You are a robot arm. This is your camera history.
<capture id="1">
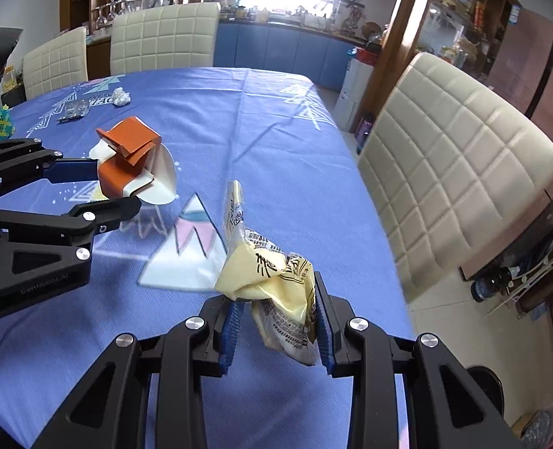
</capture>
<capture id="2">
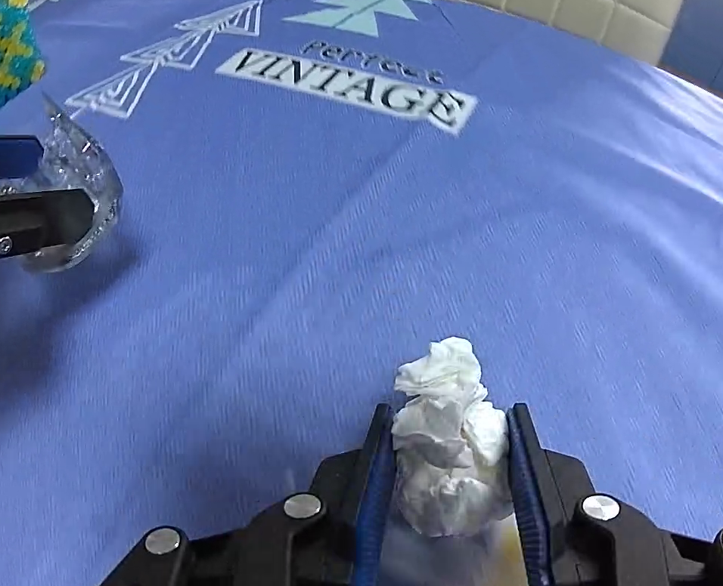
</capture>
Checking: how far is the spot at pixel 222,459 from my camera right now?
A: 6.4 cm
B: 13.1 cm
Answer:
B
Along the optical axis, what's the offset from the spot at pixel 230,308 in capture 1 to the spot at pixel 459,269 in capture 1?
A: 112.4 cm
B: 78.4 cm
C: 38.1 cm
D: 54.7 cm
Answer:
A
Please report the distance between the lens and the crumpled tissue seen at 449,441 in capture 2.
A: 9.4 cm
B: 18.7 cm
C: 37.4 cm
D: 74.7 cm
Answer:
A
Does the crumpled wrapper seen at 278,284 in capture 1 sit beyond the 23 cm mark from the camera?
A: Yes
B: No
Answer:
B
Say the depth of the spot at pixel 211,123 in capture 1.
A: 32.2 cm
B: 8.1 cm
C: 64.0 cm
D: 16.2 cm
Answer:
A
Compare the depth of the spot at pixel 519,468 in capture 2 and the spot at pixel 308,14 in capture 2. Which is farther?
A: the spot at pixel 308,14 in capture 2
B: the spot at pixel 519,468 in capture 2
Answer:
A
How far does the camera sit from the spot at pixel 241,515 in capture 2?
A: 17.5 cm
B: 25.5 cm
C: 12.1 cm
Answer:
C
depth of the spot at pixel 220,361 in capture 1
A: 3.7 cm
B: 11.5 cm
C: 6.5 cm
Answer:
C
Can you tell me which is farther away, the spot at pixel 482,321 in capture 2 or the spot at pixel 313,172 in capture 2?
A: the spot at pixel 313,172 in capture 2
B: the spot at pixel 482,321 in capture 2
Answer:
A
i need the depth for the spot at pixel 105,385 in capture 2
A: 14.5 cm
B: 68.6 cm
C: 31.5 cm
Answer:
A
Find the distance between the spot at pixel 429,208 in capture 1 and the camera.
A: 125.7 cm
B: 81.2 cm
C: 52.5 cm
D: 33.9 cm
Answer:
D
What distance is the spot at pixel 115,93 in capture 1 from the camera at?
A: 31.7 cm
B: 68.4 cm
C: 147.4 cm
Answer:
A
